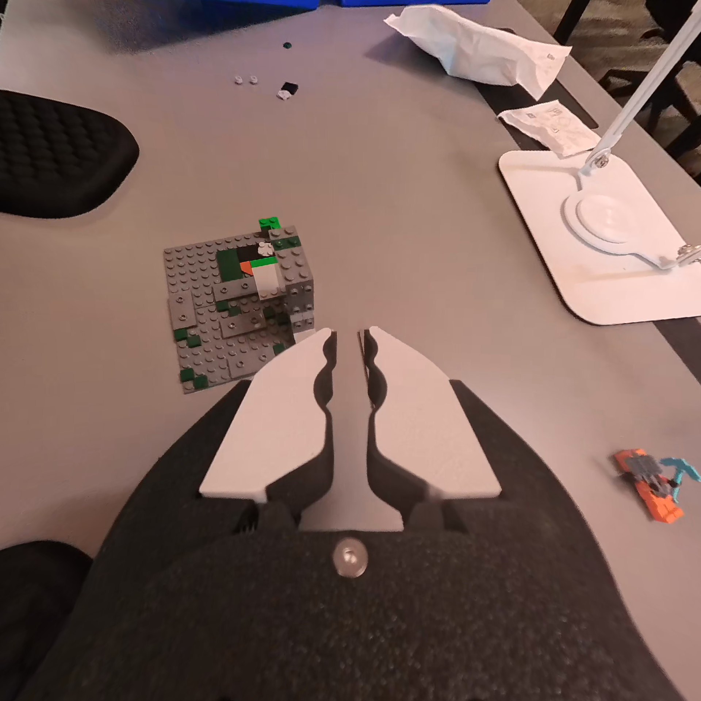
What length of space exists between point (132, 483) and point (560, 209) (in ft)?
1.441

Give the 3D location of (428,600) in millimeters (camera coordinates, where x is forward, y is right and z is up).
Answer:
(45, 12, -38)

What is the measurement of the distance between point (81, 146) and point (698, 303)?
1.898 feet

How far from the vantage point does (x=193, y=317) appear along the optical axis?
0.719ft

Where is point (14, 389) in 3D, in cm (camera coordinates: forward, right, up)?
(19.3, -22.1, -2.5)

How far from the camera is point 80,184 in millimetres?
245

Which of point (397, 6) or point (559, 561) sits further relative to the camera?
point (397, 6)

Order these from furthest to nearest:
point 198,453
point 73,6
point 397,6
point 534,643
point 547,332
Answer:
point 397,6 > point 73,6 > point 547,332 > point 198,453 > point 534,643

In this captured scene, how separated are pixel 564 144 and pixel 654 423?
319 millimetres

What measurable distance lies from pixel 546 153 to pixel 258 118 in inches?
13.12

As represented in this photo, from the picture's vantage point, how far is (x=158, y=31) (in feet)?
1.226

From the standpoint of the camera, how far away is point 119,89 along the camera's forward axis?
1.058ft

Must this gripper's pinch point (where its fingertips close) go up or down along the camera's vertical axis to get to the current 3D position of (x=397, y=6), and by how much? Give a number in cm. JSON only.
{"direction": "up", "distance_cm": 53.9}

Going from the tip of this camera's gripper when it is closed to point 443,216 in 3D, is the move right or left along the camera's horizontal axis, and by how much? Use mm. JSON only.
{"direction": "right", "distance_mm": 92}

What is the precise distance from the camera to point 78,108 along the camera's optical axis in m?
0.278

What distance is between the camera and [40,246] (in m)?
0.237

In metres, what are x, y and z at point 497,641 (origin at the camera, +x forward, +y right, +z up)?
(0.041, 0.020, -0.040)

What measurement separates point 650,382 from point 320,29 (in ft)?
1.919

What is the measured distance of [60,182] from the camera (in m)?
0.241

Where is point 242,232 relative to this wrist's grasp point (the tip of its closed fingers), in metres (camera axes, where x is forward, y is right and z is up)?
(0.118, -0.096, 0.097)

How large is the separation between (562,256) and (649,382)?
0.131m

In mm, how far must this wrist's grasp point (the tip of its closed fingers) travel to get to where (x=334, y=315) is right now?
97

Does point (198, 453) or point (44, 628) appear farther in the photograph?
point (44, 628)

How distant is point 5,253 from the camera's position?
9.11 inches

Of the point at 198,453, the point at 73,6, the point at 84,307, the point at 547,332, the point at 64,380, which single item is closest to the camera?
the point at 198,453

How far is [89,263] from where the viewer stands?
0.772 feet

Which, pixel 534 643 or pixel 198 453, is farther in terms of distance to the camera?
pixel 198 453
